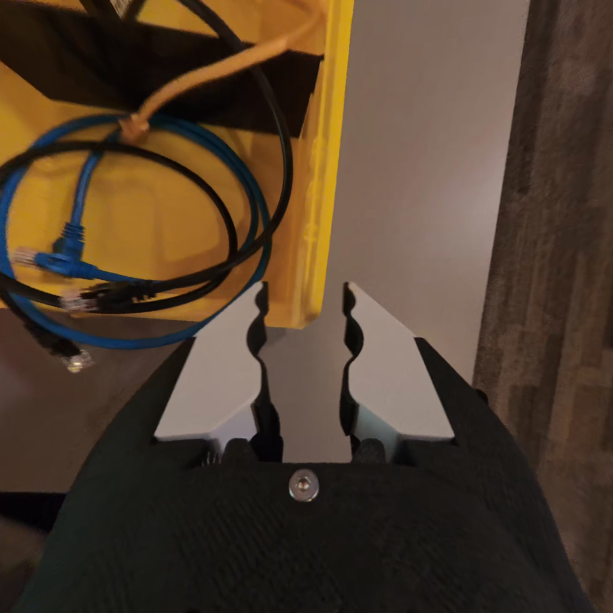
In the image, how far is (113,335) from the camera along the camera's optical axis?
8.06 inches

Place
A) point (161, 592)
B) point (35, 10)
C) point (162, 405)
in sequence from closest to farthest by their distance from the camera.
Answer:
point (161, 592) → point (162, 405) → point (35, 10)

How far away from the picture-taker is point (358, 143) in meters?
0.219

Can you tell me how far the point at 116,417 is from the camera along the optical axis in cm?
6.7

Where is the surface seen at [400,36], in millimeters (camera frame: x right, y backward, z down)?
(80, -218, -229)

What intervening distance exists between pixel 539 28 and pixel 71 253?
1.558 m

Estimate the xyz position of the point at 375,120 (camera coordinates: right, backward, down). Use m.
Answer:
(0.059, -0.220, -0.159)

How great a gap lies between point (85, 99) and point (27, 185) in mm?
73

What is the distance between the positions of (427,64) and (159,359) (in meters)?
0.338

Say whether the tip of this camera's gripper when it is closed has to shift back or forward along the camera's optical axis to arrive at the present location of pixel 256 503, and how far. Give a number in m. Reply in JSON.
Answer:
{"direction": "back", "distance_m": 0.106}

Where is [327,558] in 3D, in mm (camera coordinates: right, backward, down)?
(3, -41, 40)

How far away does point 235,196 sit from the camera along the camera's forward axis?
205 mm

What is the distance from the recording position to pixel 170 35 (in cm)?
13.1

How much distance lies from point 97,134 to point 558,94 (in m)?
1.458

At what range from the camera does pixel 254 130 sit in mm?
200

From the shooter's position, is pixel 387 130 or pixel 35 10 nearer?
pixel 35 10

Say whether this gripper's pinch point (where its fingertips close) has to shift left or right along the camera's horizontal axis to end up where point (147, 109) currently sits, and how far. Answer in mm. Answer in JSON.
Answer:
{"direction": "left", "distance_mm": 98}

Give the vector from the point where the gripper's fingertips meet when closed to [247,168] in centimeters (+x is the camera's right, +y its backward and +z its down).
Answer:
(-4.4, -4.0, -9.1)

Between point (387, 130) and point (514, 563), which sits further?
point (387, 130)

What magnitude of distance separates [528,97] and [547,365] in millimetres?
995

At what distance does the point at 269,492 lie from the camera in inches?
1.93

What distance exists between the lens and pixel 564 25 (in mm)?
924

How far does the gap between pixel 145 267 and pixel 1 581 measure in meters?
0.299

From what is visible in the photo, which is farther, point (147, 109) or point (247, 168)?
point (247, 168)

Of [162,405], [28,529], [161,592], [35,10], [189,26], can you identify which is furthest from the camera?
[28,529]

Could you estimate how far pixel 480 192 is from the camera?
0.234 metres

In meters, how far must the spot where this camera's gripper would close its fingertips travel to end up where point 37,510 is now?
0.370
